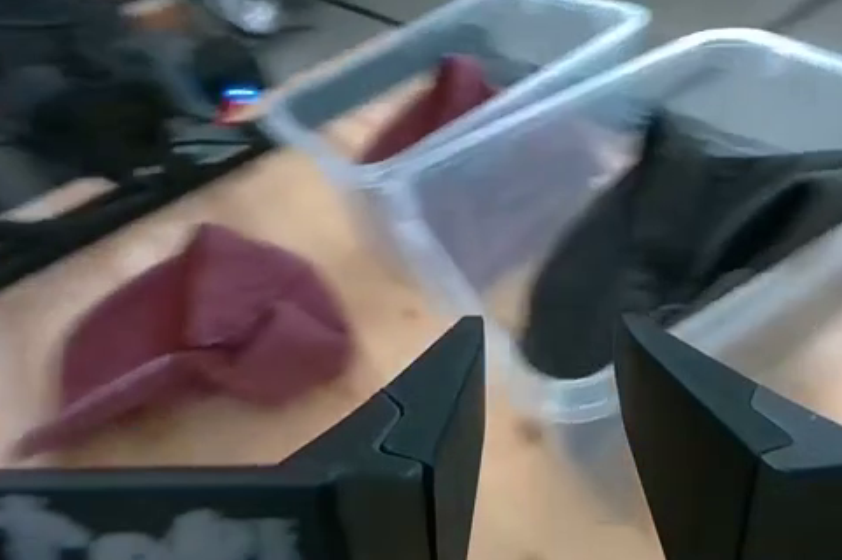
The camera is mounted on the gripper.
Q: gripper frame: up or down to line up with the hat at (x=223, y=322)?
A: down
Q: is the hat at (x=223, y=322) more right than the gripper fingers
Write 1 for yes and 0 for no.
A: 0
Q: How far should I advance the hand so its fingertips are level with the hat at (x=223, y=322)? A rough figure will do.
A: 290 millimeters
